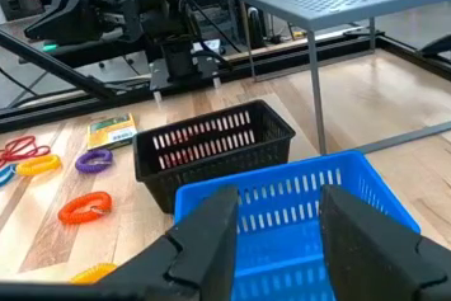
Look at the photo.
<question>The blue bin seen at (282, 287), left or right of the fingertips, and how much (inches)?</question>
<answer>right 0.6 in</answer>
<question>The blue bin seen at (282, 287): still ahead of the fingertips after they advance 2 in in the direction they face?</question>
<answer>yes</answer>
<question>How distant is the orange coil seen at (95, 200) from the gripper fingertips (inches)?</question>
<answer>15.2 in</answer>
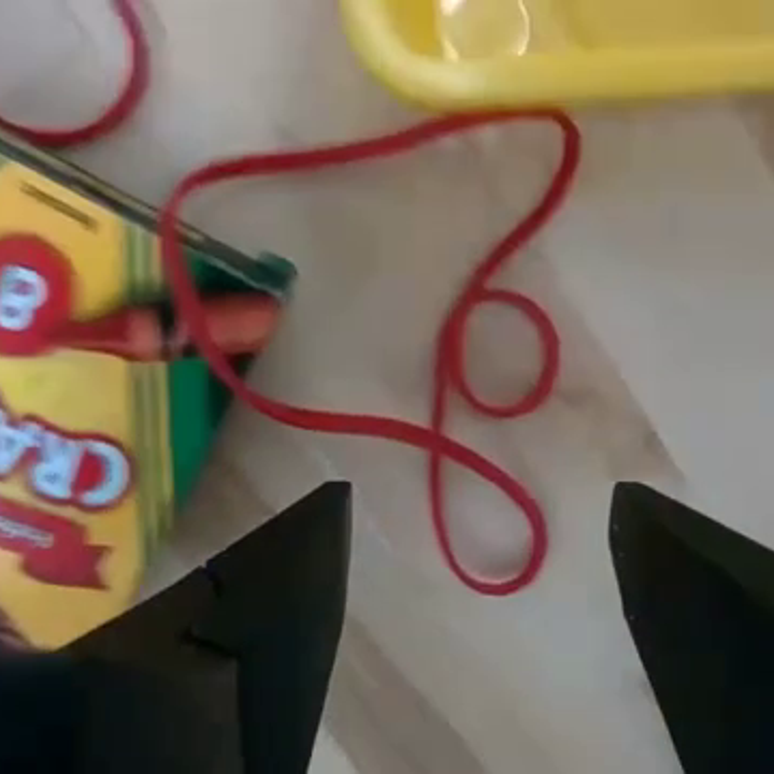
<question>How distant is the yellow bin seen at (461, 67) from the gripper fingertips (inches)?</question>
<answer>2.6 in</answer>
